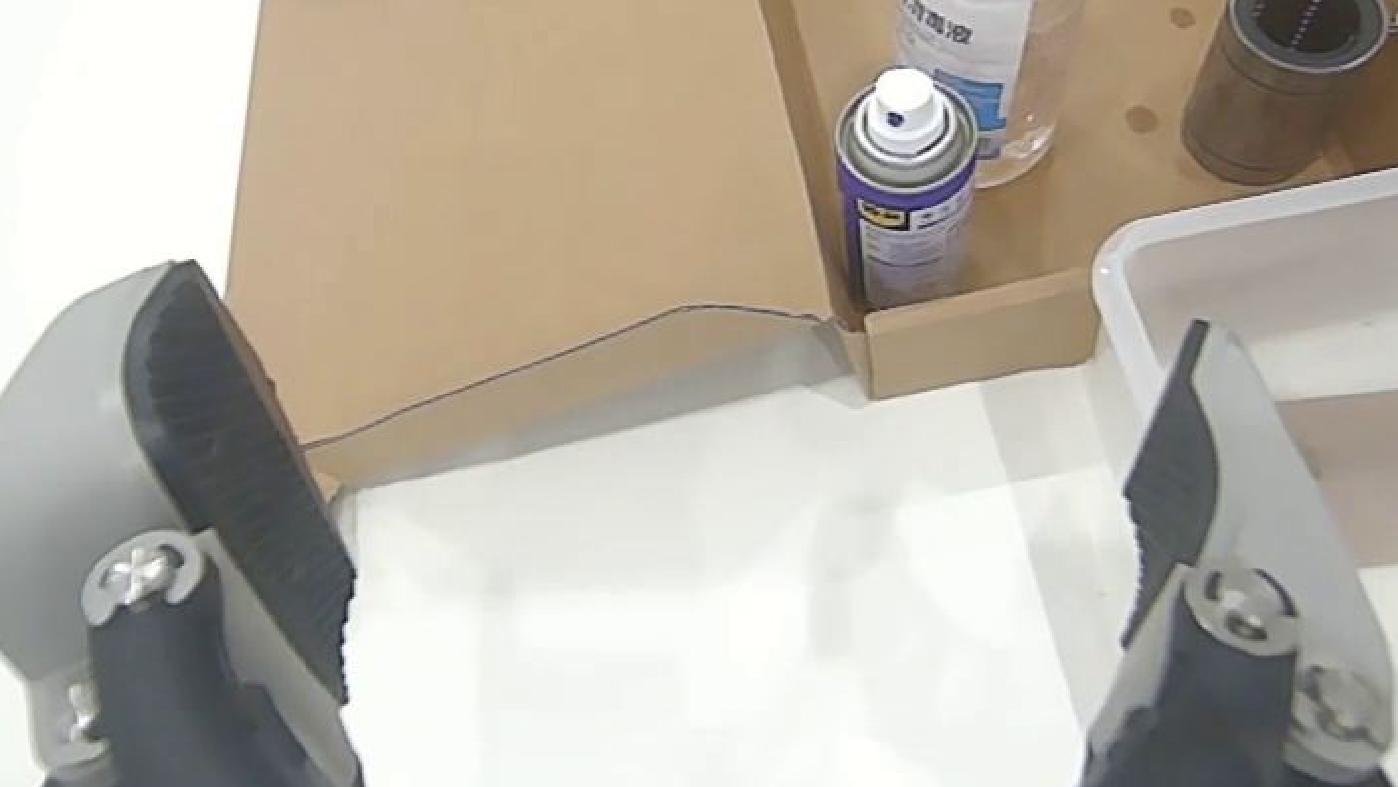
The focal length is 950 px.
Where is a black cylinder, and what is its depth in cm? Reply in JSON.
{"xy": [1284, 72], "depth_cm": 31.1}
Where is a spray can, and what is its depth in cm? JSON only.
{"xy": [912, 188], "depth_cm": 28.9}
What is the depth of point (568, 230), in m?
0.362
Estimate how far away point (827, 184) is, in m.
0.377
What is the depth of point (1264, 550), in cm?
8.9
